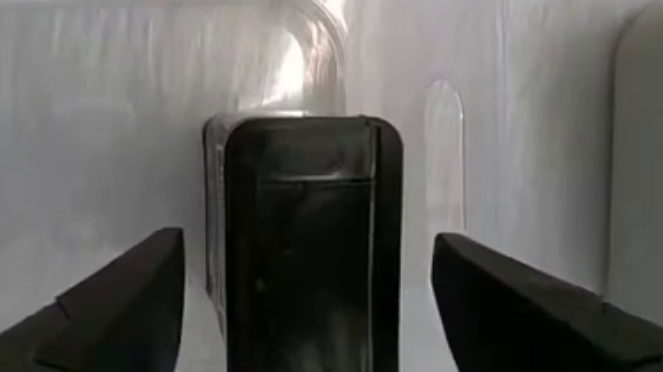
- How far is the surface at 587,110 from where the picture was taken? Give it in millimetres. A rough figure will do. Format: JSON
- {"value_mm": 203}
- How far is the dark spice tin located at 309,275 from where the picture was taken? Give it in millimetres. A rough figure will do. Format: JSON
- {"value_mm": 97}
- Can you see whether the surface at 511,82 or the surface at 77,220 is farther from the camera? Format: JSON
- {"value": "surface at 511,82"}
